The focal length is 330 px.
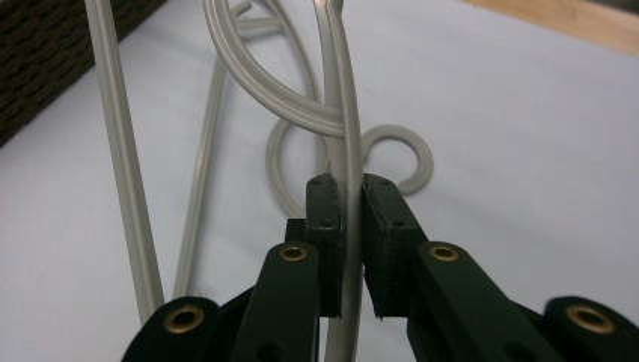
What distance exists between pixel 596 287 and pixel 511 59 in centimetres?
21.1

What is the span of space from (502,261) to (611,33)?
314 mm

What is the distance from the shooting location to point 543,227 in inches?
9.54

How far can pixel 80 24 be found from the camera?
0.292 meters

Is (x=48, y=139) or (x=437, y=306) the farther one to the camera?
(x=48, y=139)

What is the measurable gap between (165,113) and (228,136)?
0.066 metres

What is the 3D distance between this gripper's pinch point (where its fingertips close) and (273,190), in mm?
149

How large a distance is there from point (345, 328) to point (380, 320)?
0.132 m

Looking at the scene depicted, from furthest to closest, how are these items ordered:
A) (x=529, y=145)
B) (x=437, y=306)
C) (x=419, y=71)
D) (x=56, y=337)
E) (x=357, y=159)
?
1. (x=419, y=71)
2. (x=529, y=145)
3. (x=56, y=337)
4. (x=357, y=159)
5. (x=437, y=306)

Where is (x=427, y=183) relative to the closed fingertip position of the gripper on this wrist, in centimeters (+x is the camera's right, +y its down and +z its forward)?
(7.7, -0.5, 14.7)

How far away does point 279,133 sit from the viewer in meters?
0.276

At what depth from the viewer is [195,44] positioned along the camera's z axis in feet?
1.086

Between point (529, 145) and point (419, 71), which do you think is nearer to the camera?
point (529, 145)

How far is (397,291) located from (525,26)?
14.53 inches

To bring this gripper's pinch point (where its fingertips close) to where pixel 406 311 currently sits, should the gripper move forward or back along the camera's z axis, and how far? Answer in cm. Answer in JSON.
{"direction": "back", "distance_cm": 3.2}

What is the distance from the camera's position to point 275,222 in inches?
9.75

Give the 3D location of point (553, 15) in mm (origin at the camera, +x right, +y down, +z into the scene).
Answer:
(267, -187, 369)

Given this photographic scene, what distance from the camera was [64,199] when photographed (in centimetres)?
25.9

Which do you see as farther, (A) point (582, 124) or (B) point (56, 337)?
(A) point (582, 124)

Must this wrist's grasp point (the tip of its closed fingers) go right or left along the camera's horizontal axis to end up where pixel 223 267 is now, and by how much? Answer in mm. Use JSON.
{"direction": "left", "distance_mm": 77}

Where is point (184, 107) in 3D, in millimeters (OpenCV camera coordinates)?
(-122, -66, 296)

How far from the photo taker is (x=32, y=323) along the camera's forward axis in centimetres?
22.0

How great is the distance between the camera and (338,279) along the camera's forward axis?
0.080 meters

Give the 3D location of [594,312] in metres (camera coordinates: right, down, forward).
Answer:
(0.048, 0.023, 0.057)

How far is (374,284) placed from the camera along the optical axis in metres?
0.084

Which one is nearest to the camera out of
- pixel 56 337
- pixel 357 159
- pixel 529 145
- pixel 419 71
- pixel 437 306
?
pixel 437 306

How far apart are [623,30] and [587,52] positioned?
3.61 inches
